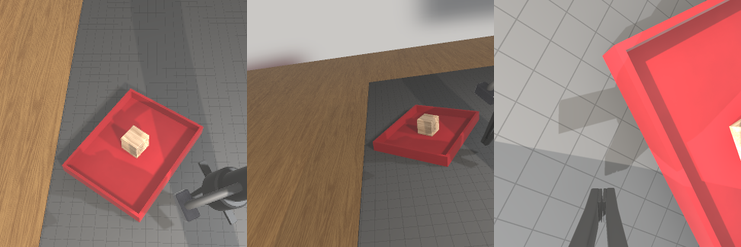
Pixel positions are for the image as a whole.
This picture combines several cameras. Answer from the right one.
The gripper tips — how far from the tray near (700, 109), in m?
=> 0.136 meters.
